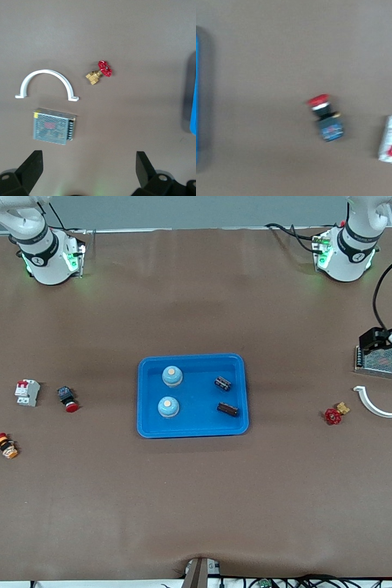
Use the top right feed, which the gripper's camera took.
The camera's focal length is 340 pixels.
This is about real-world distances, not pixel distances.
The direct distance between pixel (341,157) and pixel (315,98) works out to 0.117 metres.
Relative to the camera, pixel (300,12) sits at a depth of 0.597 metres.
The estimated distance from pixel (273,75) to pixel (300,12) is 0.116 metres.
